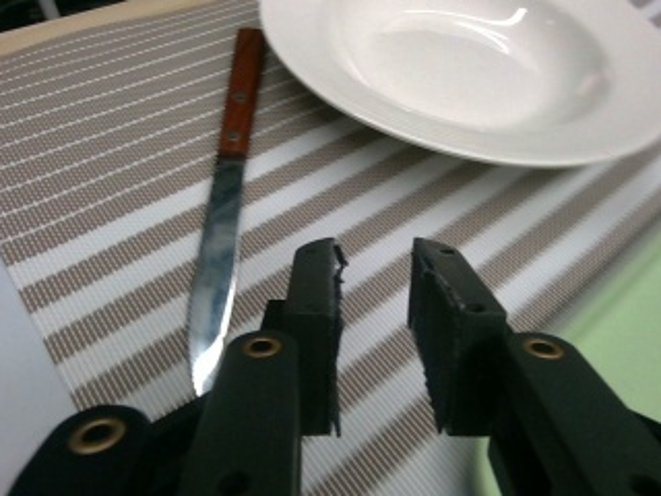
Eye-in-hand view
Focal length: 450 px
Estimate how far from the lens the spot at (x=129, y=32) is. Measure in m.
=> 0.253m
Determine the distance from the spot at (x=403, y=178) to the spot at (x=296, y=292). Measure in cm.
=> 13.7cm
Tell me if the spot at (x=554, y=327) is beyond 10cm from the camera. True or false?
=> true
